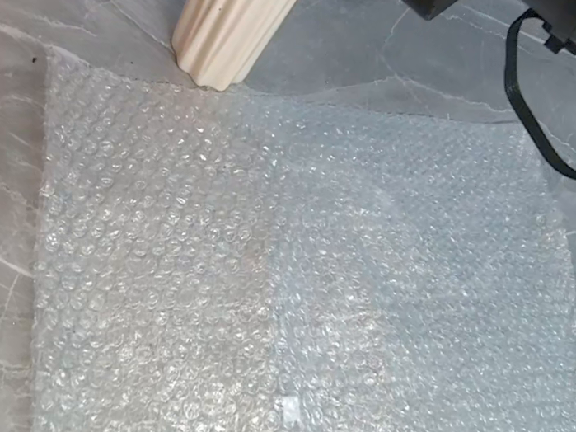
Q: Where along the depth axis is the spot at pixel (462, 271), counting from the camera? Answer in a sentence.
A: The range from the camera to the spot at pixel (462, 271) is 42.1 centimeters.
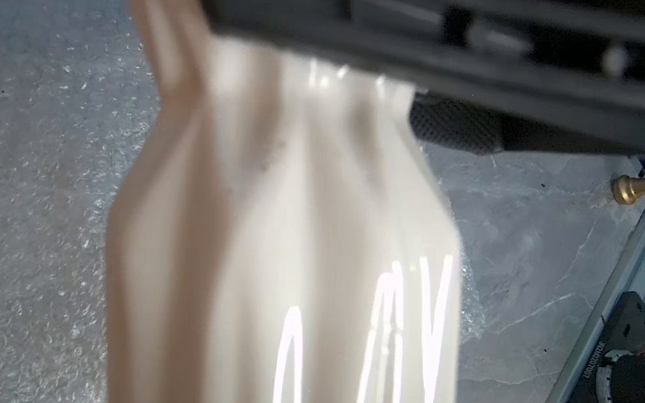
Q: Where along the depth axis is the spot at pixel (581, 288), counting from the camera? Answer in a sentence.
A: The range from the camera to the spot at pixel (581, 288) is 44.7 centimeters.
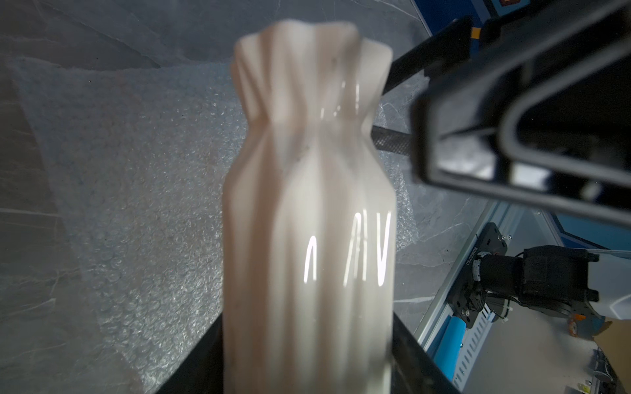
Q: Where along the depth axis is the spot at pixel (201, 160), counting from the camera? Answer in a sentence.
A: The range from the camera to the spot at pixel (201, 160) is 24.3 centimeters.
